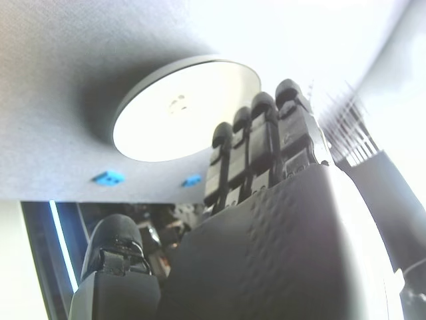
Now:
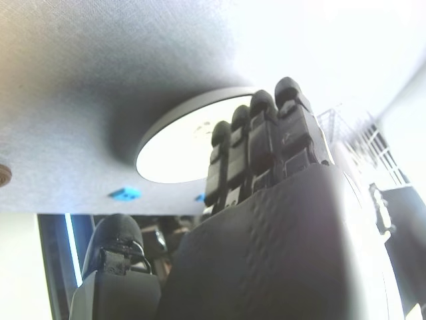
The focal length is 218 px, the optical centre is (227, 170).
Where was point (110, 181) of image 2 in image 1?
[92, 164]
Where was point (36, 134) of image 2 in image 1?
[10, 109]
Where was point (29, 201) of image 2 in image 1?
[11, 187]
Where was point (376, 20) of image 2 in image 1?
out of view
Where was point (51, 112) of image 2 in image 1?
[23, 84]
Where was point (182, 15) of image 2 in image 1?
out of view
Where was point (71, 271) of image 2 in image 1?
[62, 265]
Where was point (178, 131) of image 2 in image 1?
[154, 106]
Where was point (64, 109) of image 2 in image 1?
[36, 81]
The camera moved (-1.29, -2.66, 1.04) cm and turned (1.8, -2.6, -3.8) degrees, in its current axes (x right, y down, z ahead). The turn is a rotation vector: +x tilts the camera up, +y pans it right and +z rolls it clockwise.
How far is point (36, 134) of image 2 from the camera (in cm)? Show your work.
Same point in image 1: (10, 109)
Lens distortion: too large to triangulate
Estimated depth ≈ 17.2 cm
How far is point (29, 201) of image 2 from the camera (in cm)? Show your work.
Same point in image 1: (11, 187)
Lens distortion: too large to triangulate
Estimated depth ≈ 26.1 cm
